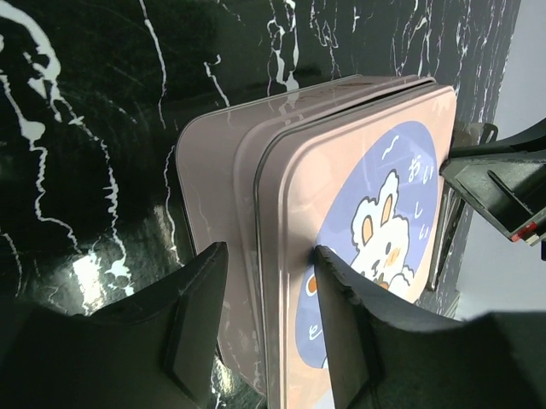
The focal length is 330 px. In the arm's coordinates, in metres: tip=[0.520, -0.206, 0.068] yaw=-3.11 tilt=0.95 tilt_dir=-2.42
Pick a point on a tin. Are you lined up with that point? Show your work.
Tin: pixel (358, 196)
Going straight down, the gripper lands at: (270, 250)
Offset right in the image ≈ 0.045 m
Offset up in the image ≈ 0.020 m
Image right, in the arm's axes = (cos(yaw), sin(yaw)) = (cos(-3.11), sin(-3.11)) = (-1.000, -0.032)
Image up, in the arm's axes = (-sin(yaw), cos(yaw)) = (0.032, -1.000)
Move = offset right * image right + offset up * image up = 0.045 * (-1.000, -0.032) + 0.020 * (0.032, -1.000) = (-0.044, -0.021) m
Target = tip + move = (0.520, -0.206) + (-0.044, -0.021) = (0.476, -0.227) m
Length of the move = sqrt((-0.044)^2 + (-0.021)^2) = 0.049 m
Lined up (within 0.02 m)? 0.049 >= 0.02, so no
